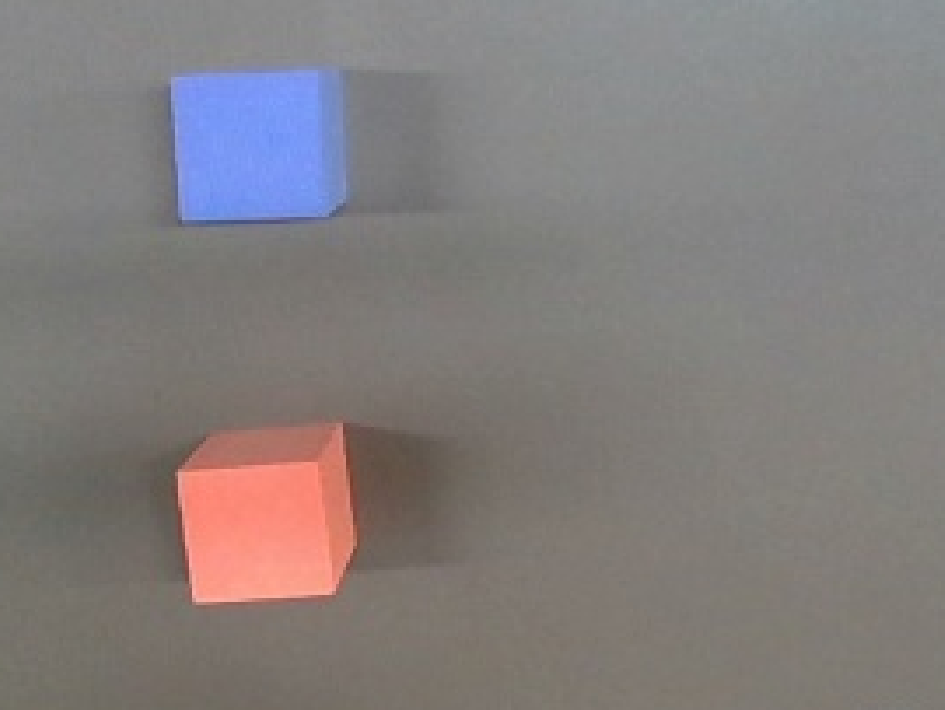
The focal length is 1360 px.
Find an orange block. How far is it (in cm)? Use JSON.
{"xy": [267, 498], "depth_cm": 57.8}
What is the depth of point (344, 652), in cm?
64.9
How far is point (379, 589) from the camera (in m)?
0.643
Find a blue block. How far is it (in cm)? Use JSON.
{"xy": [257, 131], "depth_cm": 54.7}
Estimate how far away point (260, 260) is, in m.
0.615
